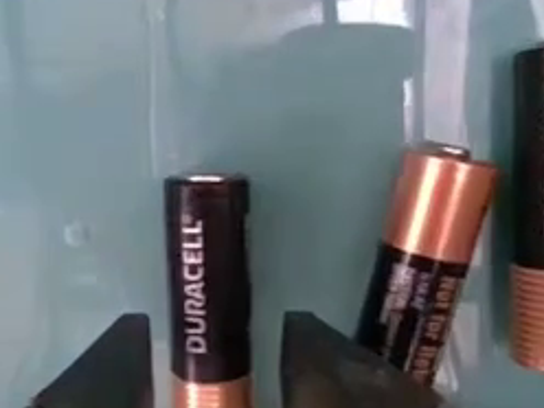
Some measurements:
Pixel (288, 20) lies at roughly 11.8 cm from the camera.
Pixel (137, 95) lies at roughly 12.0 cm from the camera.
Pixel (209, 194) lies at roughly 10.7 cm from the camera.
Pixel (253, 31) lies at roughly 11.8 cm from the camera.
